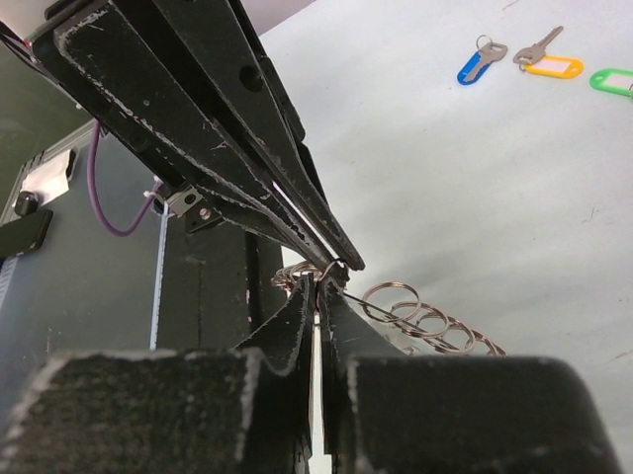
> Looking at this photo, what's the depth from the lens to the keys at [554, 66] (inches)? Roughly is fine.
Looks like 14 inches.
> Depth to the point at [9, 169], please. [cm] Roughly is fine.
Approximately 89 centimetres.
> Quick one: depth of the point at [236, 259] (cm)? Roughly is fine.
Roughly 42 centimetres.
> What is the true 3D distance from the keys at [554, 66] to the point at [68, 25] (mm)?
The distance is about 384 millimetres.
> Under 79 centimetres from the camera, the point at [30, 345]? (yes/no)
Yes
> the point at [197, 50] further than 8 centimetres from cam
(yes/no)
Yes
